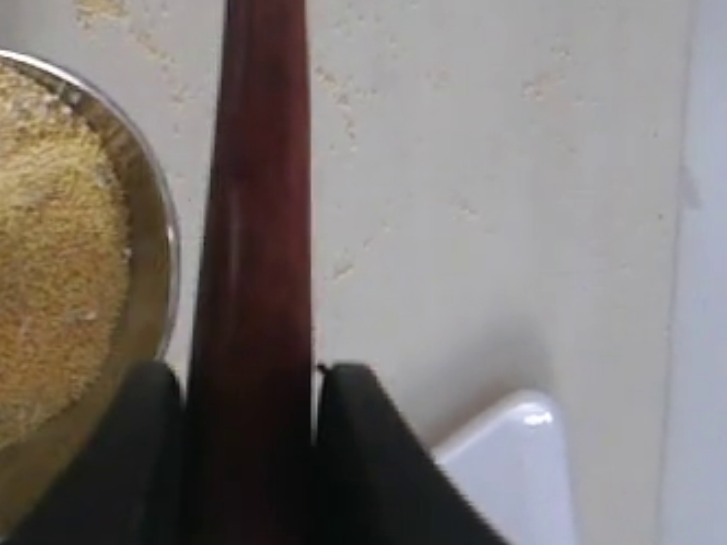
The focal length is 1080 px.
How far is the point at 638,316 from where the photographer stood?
1.886ft

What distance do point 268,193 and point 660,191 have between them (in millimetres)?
479

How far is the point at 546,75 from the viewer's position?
1.574 ft

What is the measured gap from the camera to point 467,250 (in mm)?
477

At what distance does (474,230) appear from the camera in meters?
0.476

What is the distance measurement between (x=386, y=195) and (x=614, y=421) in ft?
0.718

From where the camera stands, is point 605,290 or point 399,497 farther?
point 605,290

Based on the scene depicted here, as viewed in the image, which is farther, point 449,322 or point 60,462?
point 449,322

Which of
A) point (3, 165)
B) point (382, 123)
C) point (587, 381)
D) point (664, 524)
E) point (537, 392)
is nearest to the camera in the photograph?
point (3, 165)

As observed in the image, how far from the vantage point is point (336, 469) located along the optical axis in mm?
99

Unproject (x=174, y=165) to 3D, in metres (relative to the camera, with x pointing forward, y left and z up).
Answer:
(0.364, 0.065, 0.036)

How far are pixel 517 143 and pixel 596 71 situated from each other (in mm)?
57

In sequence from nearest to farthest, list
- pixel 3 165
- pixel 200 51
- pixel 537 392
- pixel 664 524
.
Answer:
1. pixel 3 165
2. pixel 200 51
3. pixel 537 392
4. pixel 664 524

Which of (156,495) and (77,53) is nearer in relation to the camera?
(156,495)

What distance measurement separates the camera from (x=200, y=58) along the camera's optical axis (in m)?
0.360

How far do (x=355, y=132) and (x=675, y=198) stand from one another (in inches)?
8.73

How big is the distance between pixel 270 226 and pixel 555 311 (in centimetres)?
43.3

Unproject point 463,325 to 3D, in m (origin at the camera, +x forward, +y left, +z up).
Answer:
(0.489, -0.043, -0.023)

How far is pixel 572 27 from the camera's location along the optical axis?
0.482 m

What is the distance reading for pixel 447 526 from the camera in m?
0.088

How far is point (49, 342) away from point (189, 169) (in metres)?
0.089

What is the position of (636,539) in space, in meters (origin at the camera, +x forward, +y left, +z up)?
(0.631, -0.146, -0.143)

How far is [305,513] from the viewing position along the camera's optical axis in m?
0.109
